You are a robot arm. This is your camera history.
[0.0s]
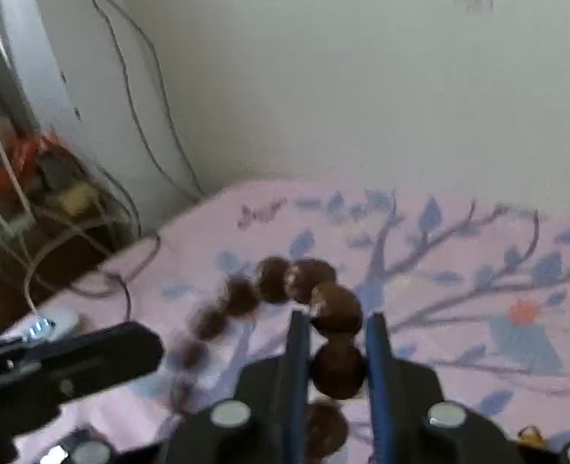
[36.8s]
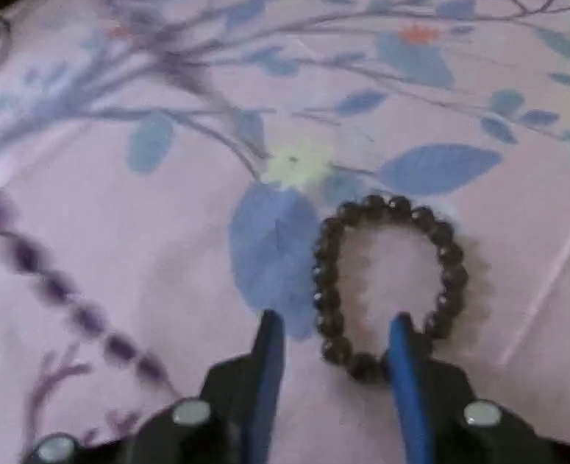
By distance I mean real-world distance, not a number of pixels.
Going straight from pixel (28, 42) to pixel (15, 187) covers 231 mm.
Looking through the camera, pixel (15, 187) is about 223 mm away.
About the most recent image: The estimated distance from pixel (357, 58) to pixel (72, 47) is 236 mm.
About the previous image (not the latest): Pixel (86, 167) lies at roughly 746 mm from the camera.
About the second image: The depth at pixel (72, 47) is 323 mm.
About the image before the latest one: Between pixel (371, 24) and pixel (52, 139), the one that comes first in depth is pixel (371, 24).
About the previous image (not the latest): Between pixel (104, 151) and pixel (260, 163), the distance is 282 mm.
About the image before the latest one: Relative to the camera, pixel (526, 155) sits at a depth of 361 mm.
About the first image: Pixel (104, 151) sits 719 mm from the camera.
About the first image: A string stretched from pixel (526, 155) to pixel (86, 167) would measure 688 mm.
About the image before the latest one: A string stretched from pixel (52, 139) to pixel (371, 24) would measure 654 mm.
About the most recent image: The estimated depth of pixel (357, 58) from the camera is 245 mm.
